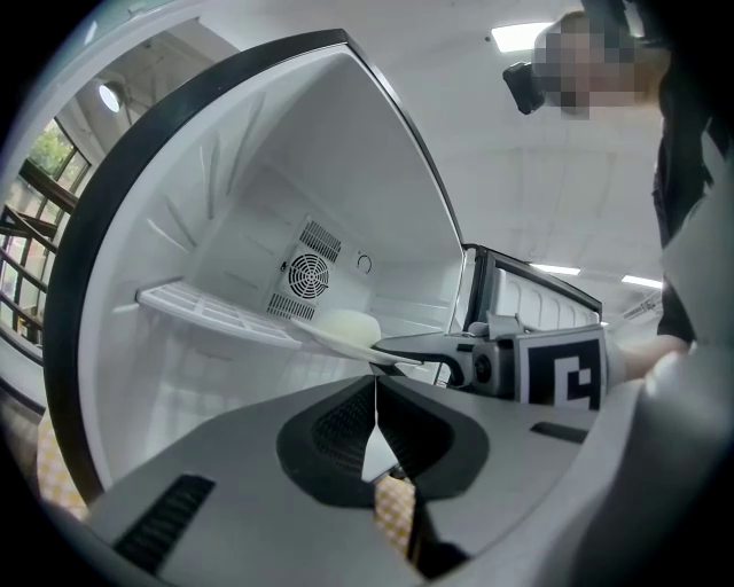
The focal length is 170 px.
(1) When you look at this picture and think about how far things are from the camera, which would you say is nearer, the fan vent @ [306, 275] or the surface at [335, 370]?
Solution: fan vent @ [306, 275]
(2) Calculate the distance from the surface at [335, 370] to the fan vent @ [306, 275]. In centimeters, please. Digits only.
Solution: 22.7
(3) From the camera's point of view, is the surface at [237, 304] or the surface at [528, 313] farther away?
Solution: surface at [528, 313]
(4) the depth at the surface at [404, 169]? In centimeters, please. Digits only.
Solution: 18.7
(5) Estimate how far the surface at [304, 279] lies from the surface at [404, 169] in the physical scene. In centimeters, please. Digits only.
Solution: 23.1
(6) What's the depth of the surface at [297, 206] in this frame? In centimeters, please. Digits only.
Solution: 26.9
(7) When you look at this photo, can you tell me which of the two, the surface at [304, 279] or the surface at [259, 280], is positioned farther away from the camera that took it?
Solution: surface at [304, 279]
